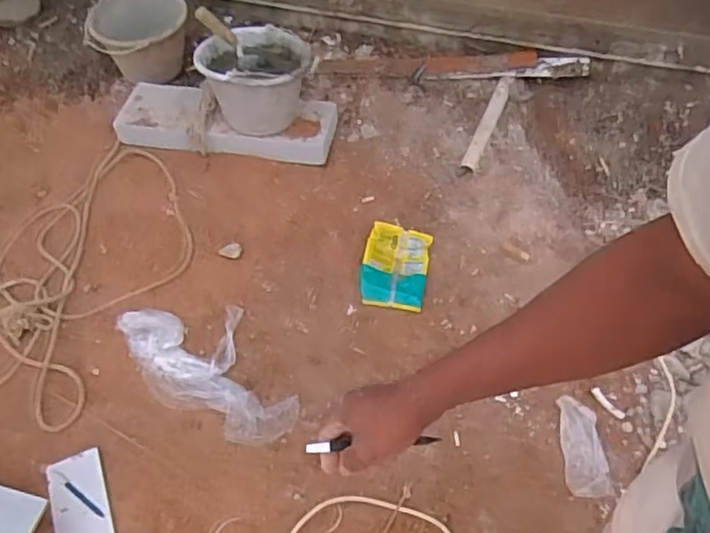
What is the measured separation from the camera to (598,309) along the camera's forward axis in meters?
0.457

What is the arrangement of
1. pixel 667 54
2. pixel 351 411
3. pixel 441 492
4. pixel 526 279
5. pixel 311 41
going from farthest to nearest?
pixel 311 41
pixel 667 54
pixel 526 279
pixel 441 492
pixel 351 411

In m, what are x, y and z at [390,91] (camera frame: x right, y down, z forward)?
(0.116, -0.569, 2.124)

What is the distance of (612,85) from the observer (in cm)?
208.1

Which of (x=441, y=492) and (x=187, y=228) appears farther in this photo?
(x=187, y=228)

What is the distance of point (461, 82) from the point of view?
211.9cm

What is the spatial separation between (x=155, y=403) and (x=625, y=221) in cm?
134.4

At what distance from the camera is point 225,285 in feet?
5.574

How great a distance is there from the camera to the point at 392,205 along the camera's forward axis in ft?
6.048

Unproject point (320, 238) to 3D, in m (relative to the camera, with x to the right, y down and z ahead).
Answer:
(-0.092, -0.077, 1.770)

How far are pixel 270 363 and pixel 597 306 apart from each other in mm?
1183

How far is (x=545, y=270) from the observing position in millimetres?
1756

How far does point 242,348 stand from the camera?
5.223 ft

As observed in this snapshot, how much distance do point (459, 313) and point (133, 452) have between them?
0.812 metres

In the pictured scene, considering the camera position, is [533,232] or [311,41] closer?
[533,232]

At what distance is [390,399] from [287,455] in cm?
93.4

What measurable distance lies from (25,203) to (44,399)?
25.12 inches

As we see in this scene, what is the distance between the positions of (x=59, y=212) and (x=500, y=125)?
1.290 metres

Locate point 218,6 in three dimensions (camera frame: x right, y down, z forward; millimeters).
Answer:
(-481, -918, 2349)

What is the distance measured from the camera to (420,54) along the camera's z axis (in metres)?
2.231

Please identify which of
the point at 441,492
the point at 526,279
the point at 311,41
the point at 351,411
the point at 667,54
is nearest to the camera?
the point at 351,411

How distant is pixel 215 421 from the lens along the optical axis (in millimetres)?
1461

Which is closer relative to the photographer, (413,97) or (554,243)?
(554,243)
